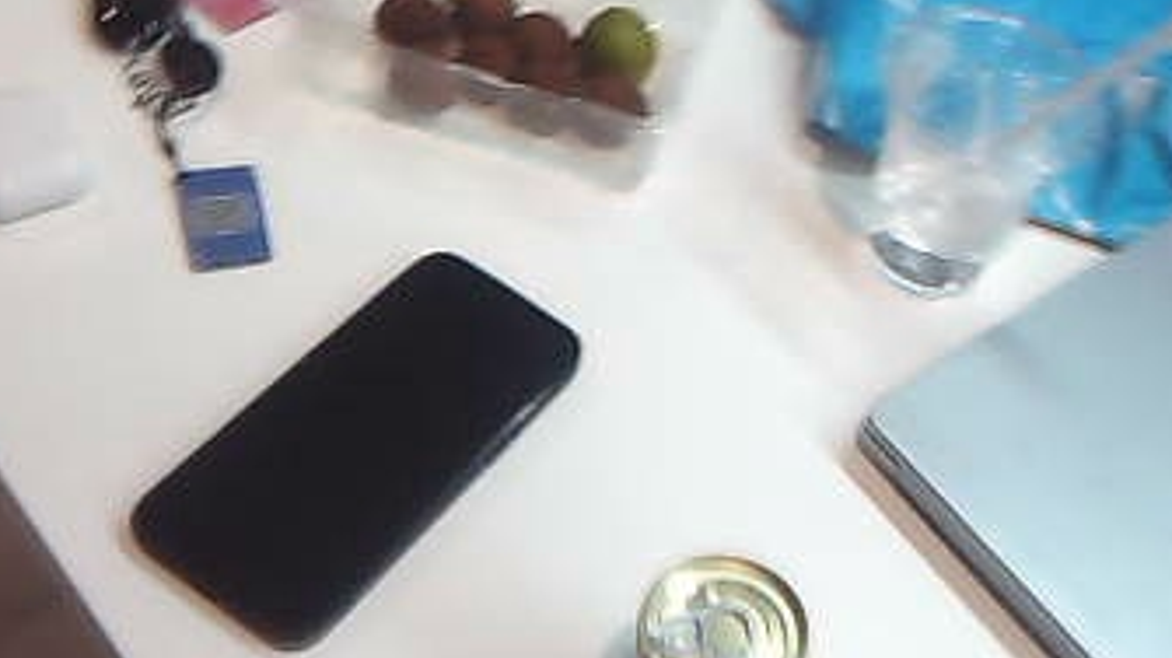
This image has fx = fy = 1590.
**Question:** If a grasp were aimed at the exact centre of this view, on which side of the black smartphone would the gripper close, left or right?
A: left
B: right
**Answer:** B: right

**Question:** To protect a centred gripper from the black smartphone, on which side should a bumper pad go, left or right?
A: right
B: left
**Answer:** B: left

